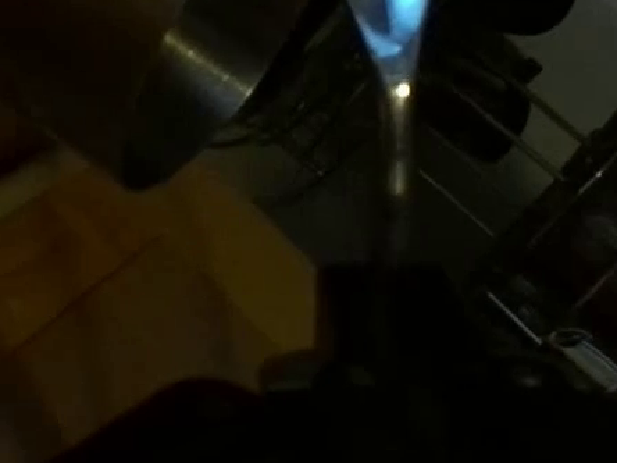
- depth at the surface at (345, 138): 58.3 cm
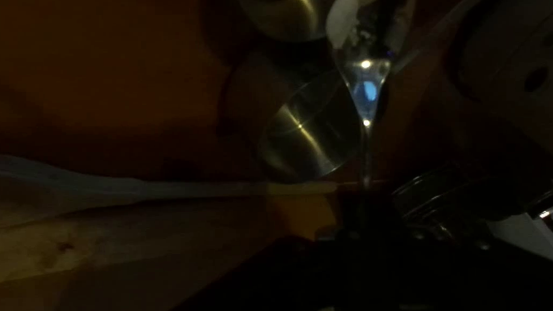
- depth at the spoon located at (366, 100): 14.5 cm
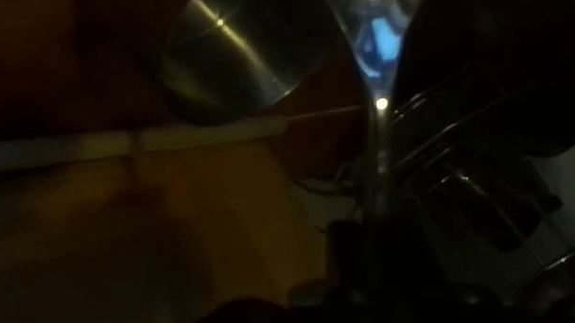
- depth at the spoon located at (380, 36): 14.4 cm
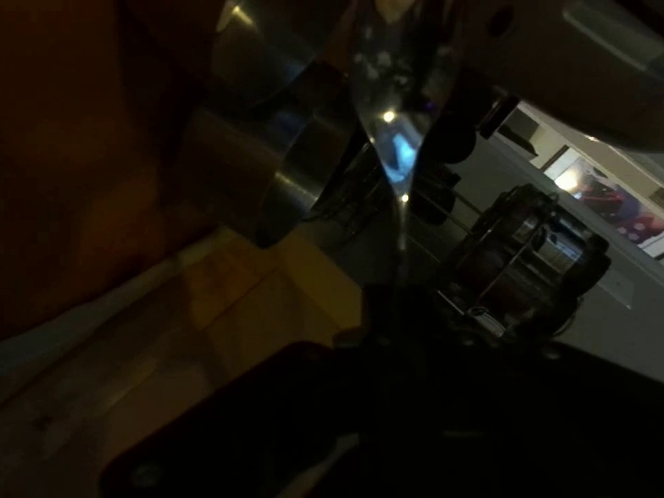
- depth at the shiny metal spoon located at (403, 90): 14.2 cm
